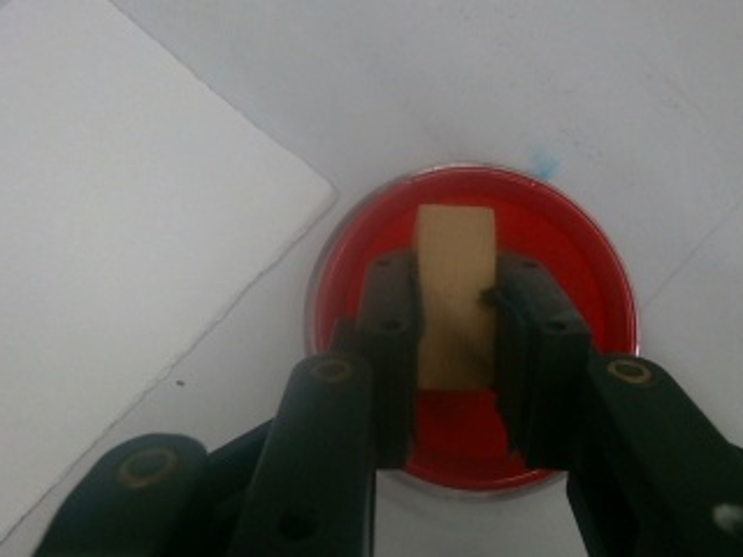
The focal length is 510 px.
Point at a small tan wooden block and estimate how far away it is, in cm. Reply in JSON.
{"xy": [453, 228], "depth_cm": 9.3}
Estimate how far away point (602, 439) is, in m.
0.063
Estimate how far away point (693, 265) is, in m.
0.140
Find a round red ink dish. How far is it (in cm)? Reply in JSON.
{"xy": [463, 460], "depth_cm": 11.1}
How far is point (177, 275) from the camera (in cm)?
12.8
